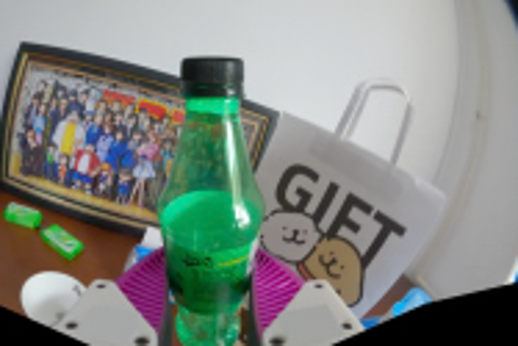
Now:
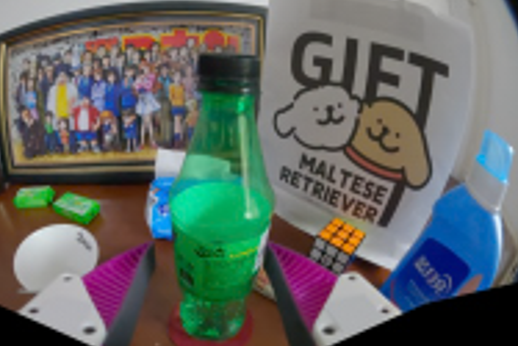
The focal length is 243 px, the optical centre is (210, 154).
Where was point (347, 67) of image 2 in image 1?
[321, 205]
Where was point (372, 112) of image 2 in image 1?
[328, 245]
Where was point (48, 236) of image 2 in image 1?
[50, 280]
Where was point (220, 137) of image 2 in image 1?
moved
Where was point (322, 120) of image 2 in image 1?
[287, 237]
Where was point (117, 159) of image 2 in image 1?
[105, 206]
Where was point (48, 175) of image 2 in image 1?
[38, 197]
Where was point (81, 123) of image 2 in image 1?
[81, 165]
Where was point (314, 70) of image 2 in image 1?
[294, 198]
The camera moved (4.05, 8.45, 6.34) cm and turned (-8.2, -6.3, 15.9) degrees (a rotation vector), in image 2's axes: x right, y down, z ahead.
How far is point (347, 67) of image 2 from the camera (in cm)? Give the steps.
Same point in image 1: (321, 205)
Lens distortion: too large to triangulate
Depth ≈ 25.1 cm
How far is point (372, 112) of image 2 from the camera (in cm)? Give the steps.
Same point in image 1: (328, 245)
Lens distortion: too large to triangulate
Depth ≈ 24.0 cm
